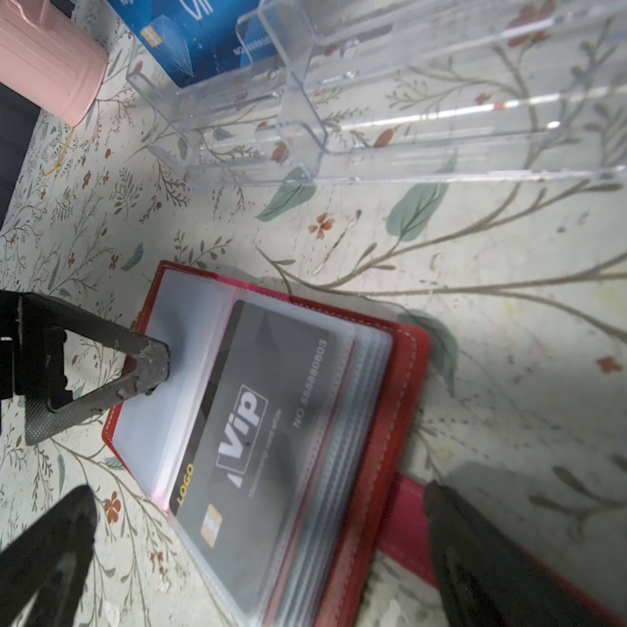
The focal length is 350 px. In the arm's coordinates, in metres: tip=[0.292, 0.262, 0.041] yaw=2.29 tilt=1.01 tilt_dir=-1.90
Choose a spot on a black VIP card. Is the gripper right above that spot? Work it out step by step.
Black VIP card: pixel (273, 375)
Where the gripper would land: (296, 503)
Gap right in the picture ≈ -0.009 m
Gap up in the picture ≈ 0.037 m
Picture right, in the arm's axes = (cos(yaw), sin(yaw)) = (cos(2.29), sin(2.29)) = (-0.659, 0.752)
Picture up, in the arm's axes = (-sin(yaw), cos(yaw)) = (-0.752, -0.659)
Move = gap right × picture right + gap up × picture up = -0.009 × (-0.659, 0.752) + 0.037 × (-0.752, -0.659) = (-0.022, -0.031) m
New position = tip + move = (0.292, 0.262) + (-0.022, -0.031) = (0.270, 0.231) m
Distance to move = √((-0.022)² + (-0.031)²) = 0.038 m
Lined up (within 0.02 m)? 0.038 ≥ 0.02, so no
